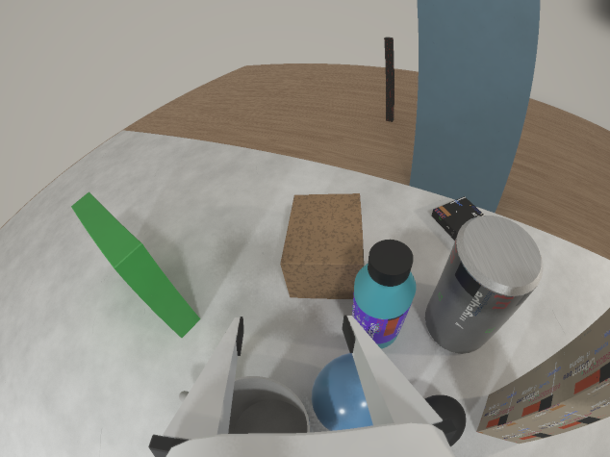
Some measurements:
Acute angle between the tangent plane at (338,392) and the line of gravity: 65°
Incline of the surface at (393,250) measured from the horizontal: 0°
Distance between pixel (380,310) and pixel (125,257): 19 cm
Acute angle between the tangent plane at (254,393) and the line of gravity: 3°
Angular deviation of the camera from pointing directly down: 45°
